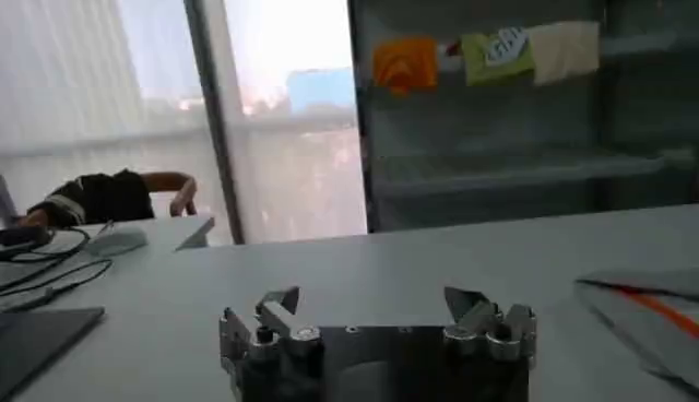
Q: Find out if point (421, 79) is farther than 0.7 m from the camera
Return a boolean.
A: True
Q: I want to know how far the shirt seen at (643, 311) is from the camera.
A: Around 0.35 m.
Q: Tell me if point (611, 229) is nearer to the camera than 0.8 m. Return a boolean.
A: True
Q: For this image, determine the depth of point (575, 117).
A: Around 1.43 m.
